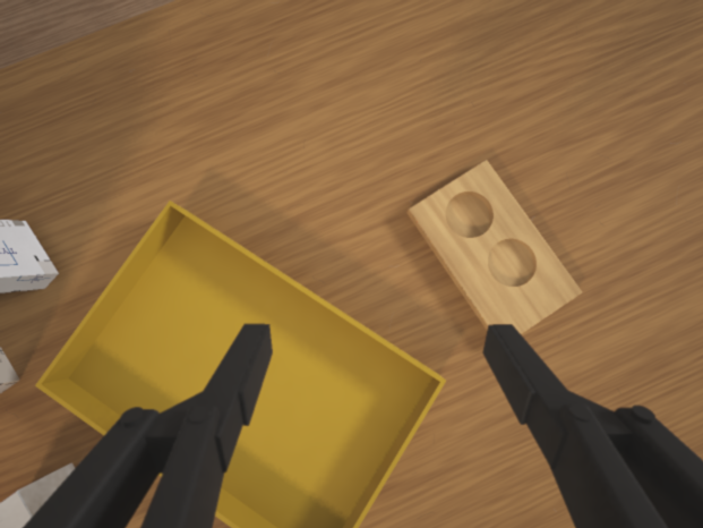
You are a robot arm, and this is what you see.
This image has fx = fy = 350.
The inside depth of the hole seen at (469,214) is 0.007 metres.
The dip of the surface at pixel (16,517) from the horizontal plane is 0 degrees.
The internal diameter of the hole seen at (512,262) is 0.031 metres.
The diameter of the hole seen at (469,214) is 0.031 metres.
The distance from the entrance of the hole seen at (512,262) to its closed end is 0.005 metres.
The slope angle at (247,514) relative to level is 89 degrees.
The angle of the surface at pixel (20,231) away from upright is 18 degrees.
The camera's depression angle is 82 degrees.
